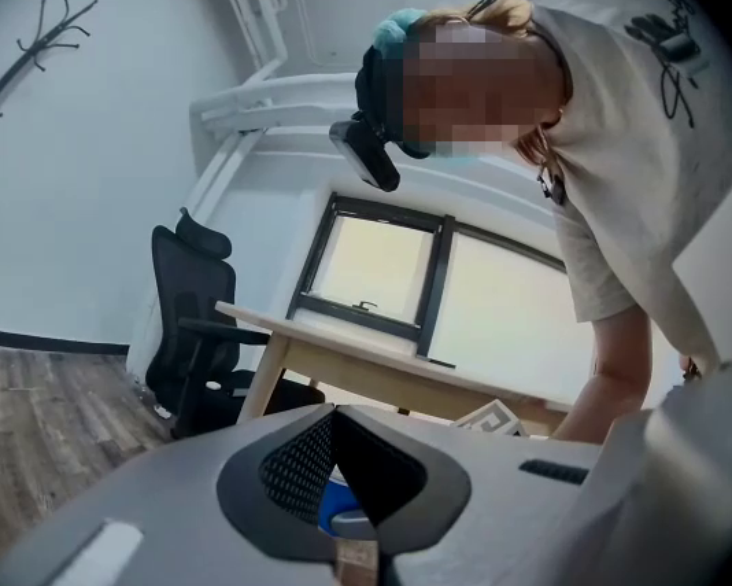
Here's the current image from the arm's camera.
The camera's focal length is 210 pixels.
1. Tell me the distance from the viewpoint to the spot at pixel x=333, y=202. In feet, please. Just the number.
5.1
2. Find the distance between the spot at pixel x=225, y=240 and the camera. In feet, please. Just the number.
2.9
3. What's the additional depth of the spot at pixel x=477, y=251 compared with the spot at pixel x=474, y=192 (feet)? Just the number.
0.9
4. What depth would a depth sensor at the camera report for the spot at pixel x=405, y=217 (feet)? Just the number.
5.0
5. Can you measure the spot at pixel x=225, y=240 to the spot at pixel x=405, y=217 (feet)? Just the number.
4.0
6. Find the depth of the spot at pixel x=391, y=293. In feet, please. Just the number.
4.8
7. Tell me the distance from the viewpoint to the spot at pixel x=333, y=150. In feet, please. Just the number.
4.4
8. How far would I have to move to get from the spot at pixel x=474, y=192 to the spot at pixel x=391, y=293 in a straight line (feet)? Just the number.
2.9
